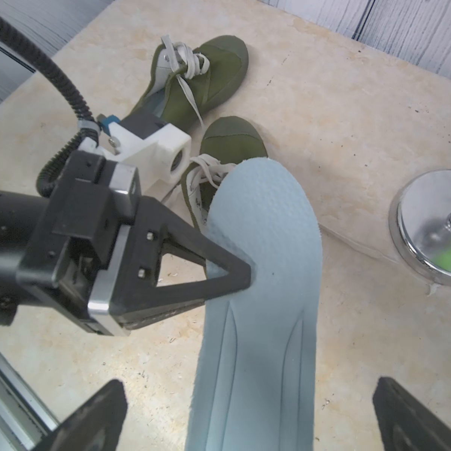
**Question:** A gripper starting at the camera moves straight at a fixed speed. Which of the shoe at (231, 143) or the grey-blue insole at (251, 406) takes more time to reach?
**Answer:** the shoe

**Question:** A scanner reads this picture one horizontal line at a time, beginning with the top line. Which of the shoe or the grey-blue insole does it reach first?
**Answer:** the shoe

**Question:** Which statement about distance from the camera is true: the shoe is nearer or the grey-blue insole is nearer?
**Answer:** the grey-blue insole is nearer

